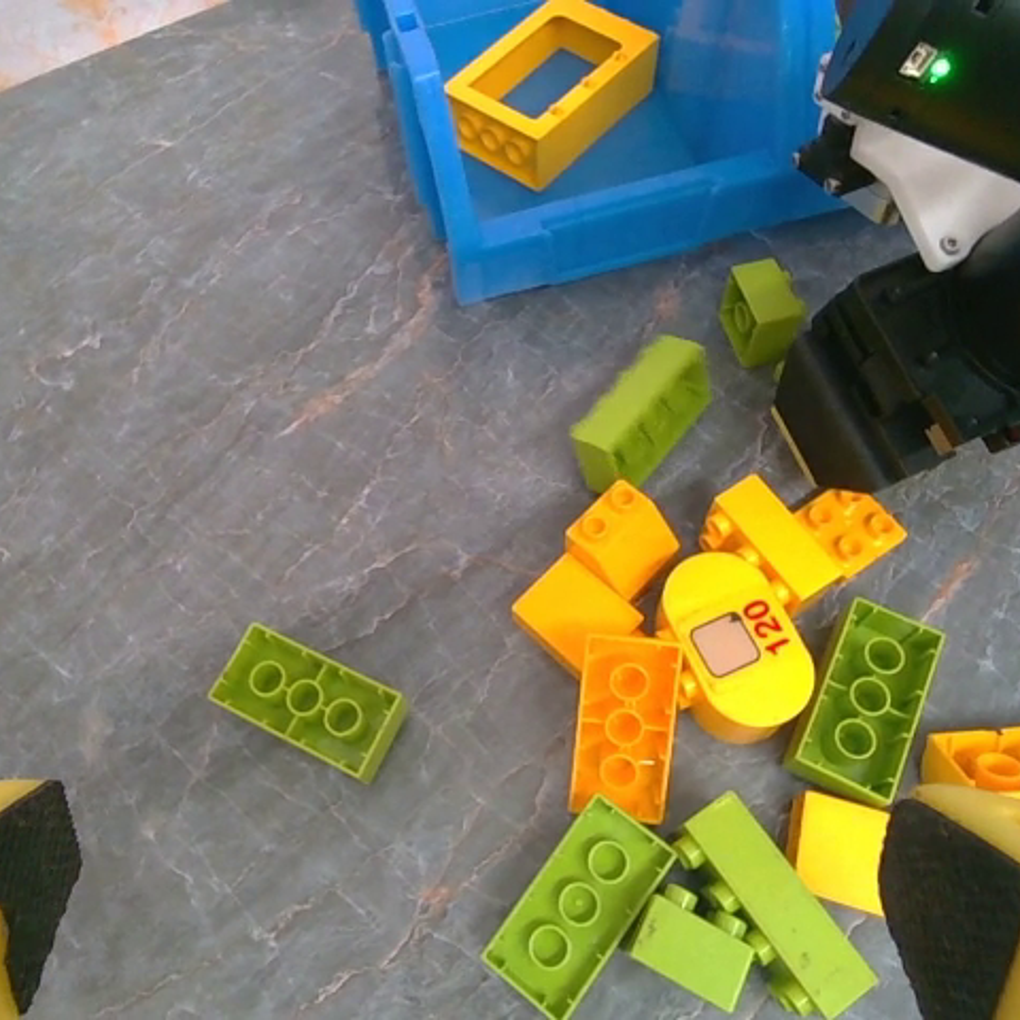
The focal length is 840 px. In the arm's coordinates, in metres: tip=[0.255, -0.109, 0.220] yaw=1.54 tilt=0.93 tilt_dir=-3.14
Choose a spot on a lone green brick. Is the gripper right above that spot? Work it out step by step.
Lone green brick: pixel (311, 698)
Spot straight below the gripper: (513, 901)
Gap right in the picture ≈ -0.071 m
Gap up in the picture ≈ 0.068 m
Picture right, in the arm's axes = (cos(yaw), sin(yaw)) = (cos(1.54), sin(1.54)) = (0.031, 1.000)
Picture up, in the arm's axes = (-sin(yaw), cos(yaw)) = (-1.000, 0.031)
Move = gap right × picture right + gap up × picture up = -0.071 × (0.031, 1.000) + 0.068 × (-1.000, 0.031) = (-0.070, -0.069) m
Target = tip + move = (0.255, -0.109) + (-0.070, -0.069) = (0.185, -0.178) m
Distance to move = √((-0.070)² + (-0.069)²) = 0.098 m
Lined up (within 0.02 m)? 0.098 ≥ 0.02, so no
